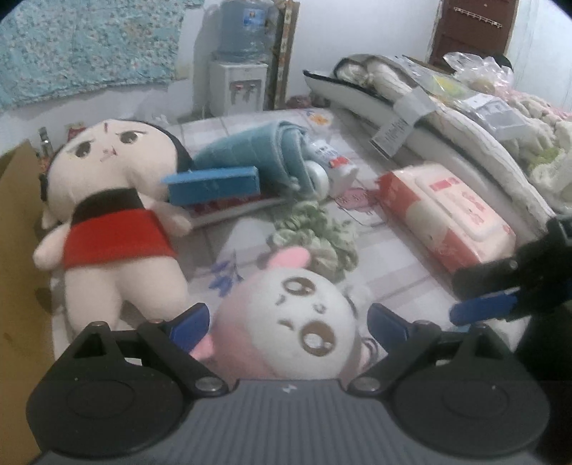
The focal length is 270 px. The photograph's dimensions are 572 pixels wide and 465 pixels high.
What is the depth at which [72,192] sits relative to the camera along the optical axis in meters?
0.162

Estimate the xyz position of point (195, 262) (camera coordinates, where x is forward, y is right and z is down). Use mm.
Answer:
(241, -87, 21)

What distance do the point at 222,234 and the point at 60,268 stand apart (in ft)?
0.539

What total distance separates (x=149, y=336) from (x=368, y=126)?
492mm

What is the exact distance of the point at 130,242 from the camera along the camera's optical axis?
16.8 centimetres

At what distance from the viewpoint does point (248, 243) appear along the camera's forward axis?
10.47 inches

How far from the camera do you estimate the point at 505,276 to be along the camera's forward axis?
12.1 cm

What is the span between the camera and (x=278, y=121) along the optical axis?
260mm

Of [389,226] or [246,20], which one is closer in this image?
[389,226]

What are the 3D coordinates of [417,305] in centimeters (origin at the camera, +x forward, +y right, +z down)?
(23.4, 12.6, 6.4)

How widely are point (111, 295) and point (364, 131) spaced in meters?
0.477

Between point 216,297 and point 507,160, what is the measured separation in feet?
1.319

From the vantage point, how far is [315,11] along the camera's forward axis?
4.328ft

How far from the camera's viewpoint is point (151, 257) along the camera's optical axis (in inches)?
6.99

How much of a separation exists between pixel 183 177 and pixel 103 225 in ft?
0.234

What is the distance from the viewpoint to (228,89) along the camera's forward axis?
135.0 centimetres

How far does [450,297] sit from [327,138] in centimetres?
32.0

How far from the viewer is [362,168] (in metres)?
0.391

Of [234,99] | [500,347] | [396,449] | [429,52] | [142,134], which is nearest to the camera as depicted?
[396,449]

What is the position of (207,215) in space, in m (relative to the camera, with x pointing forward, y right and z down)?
(0.260, -0.081, -0.025)

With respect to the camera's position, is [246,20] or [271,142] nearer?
[271,142]

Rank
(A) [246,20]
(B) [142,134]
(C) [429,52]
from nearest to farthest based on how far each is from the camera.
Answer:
(B) [142,134], (A) [246,20], (C) [429,52]

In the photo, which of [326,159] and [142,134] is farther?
[326,159]
